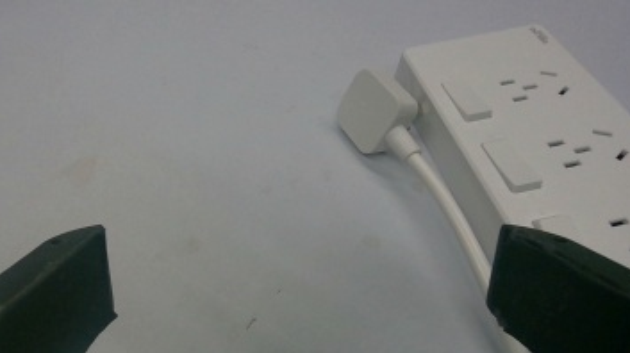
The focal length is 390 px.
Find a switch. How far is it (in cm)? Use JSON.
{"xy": [473, 109], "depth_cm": 19.2}
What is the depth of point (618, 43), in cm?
25.0
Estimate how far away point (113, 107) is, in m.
0.25
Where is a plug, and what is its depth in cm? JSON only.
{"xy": [379, 106], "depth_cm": 19.7}
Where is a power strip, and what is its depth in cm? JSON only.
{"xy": [530, 138], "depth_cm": 18.4}
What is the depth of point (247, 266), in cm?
18.7
